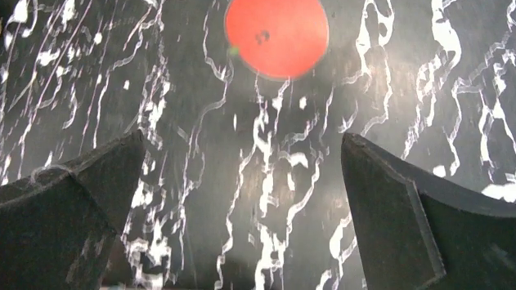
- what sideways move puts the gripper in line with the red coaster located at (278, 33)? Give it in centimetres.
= 2.6 right
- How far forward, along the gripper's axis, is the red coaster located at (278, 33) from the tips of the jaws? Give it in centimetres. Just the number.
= 14.4
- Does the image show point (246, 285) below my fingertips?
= yes
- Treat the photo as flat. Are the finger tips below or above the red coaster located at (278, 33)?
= below
